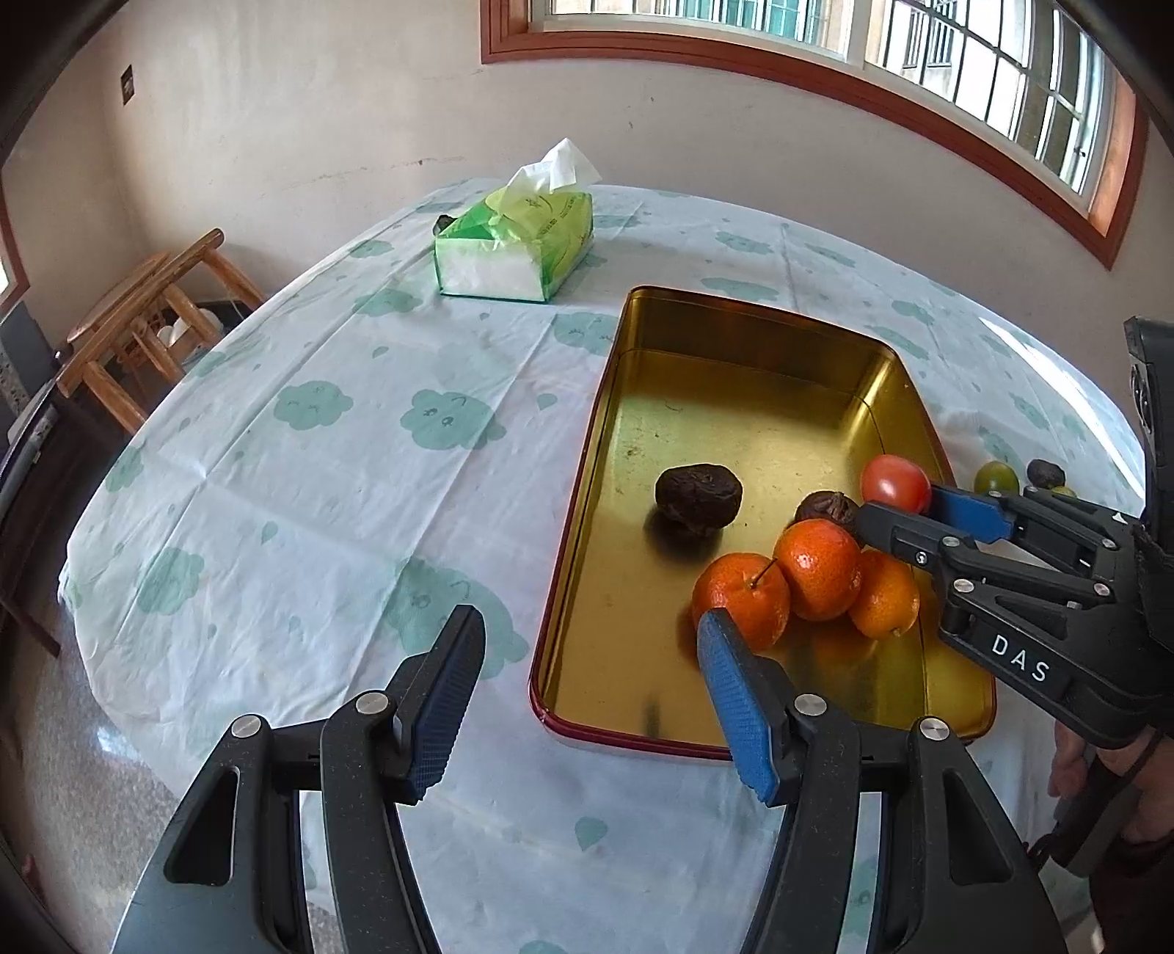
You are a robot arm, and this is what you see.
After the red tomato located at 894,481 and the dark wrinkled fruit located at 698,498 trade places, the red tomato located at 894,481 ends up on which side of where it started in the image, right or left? Left.
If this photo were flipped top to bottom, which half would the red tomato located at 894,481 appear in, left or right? Right.
